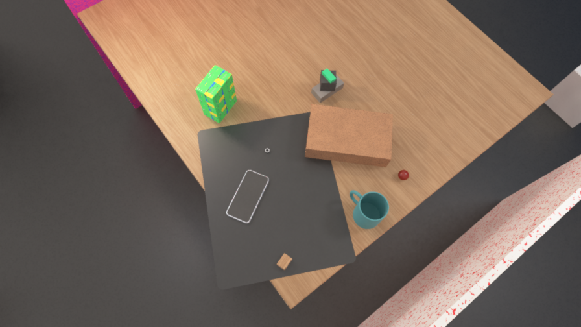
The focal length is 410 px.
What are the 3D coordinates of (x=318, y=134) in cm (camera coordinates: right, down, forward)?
(8.3, -8.7, 123.8)

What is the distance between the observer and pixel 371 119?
126.1 cm

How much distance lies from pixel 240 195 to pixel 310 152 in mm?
245

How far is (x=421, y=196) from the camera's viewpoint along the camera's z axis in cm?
124.1

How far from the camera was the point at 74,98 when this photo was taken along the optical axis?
2.101m

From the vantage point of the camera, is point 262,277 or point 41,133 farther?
point 41,133

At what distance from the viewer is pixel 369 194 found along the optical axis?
3.765 feet

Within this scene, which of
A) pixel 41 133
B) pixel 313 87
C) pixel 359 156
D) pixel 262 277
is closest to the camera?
pixel 262 277

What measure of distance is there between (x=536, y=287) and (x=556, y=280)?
0.099 metres

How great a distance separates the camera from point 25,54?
219.5 cm

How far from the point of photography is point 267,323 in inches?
67.93

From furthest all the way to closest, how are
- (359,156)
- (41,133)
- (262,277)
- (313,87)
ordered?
1. (41,133)
2. (313,87)
3. (359,156)
4. (262,277)

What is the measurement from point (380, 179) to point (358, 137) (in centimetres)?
14.8

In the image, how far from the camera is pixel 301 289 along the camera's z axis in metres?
1.133

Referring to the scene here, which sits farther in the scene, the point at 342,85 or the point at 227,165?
the point at 342,85

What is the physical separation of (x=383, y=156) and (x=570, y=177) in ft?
1.831

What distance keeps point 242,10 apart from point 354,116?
0.597 metres

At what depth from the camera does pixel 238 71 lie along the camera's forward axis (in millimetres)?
1392

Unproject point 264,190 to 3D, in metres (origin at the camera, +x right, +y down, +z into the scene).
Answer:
(-0.079, 0.080, 1.230)

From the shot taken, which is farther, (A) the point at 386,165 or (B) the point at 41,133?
(B) the point at 41,133

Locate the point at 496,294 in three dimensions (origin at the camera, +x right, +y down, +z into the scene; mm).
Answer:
(897, 569, 1793)

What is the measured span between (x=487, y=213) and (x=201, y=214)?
4.364 feet

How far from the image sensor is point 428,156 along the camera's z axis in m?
1.292
